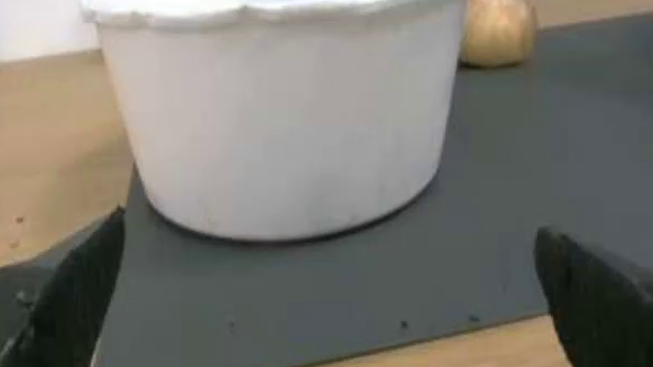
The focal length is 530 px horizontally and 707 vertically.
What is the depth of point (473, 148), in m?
0.346
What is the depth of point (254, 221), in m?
0.260
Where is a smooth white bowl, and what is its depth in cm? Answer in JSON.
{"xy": [287, 97], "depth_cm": 22.8}
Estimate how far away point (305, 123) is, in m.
0.235
